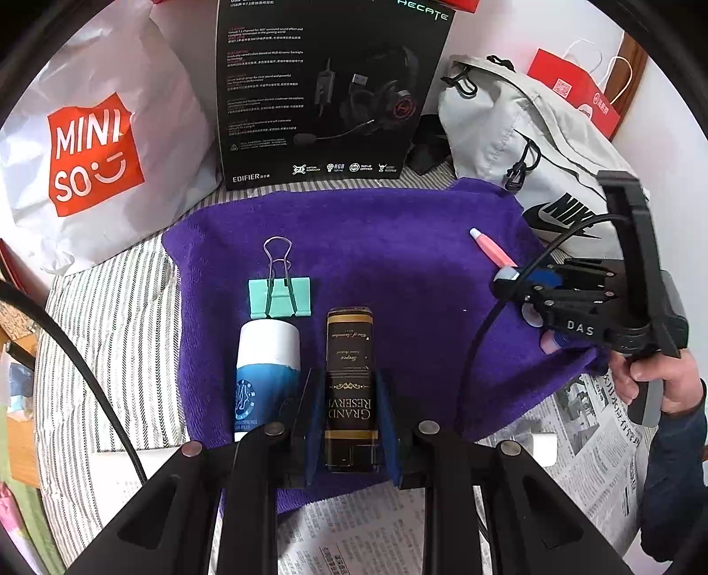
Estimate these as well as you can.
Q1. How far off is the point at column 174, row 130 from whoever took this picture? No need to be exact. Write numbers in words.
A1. Fourteen centimetres.

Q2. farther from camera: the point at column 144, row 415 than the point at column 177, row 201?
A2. No.

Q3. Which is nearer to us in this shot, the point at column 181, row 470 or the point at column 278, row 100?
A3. The point at column 181, row 470.

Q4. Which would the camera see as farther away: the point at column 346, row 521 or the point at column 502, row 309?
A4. The point at column 502, row 309.

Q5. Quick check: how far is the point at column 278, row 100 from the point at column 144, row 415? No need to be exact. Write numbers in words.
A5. Twenty-seven centimetres.

